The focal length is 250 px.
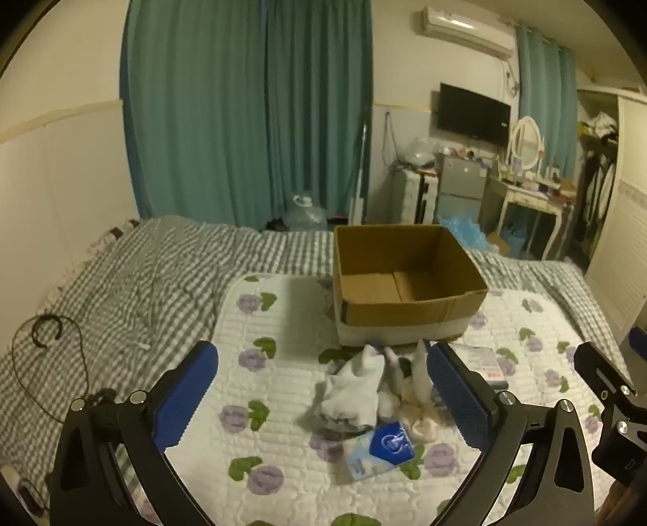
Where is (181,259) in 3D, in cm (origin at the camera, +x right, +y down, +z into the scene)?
(-34.1, -1.1, 53.6)

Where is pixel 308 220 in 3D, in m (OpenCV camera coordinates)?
(-0.101, -0.288, 1.703)

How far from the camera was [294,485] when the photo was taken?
0.663ft

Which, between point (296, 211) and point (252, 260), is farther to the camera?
point (296, 211)

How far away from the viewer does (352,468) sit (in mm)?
206

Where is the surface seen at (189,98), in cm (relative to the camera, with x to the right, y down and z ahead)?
(-67.3, -84.5, 94.0)

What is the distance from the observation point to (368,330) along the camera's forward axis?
12.61 inches

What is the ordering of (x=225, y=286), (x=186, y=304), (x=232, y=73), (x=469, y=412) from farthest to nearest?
(x=232, y=73) > (x=225, y=286) > (x=186, y=304) > (x=469, y=412)

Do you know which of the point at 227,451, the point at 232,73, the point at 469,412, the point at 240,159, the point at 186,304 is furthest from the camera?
the point at 240,159

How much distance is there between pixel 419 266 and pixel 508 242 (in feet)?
6.173

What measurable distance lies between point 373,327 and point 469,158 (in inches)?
76.02

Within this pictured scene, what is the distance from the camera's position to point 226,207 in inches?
60.38

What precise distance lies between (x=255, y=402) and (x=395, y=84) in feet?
7.529

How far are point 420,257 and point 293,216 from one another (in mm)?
1323

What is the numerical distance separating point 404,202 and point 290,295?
1.570 meters

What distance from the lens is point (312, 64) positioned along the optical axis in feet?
5.508

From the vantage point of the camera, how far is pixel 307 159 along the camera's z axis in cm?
217.0

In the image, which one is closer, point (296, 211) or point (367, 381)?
point (367, 381)

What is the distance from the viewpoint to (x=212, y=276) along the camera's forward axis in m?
0.504

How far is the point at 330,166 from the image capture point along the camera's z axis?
2.143 m

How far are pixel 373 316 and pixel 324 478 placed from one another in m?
0.213

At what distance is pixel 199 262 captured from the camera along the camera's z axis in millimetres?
529

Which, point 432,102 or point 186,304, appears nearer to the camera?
point 186,304
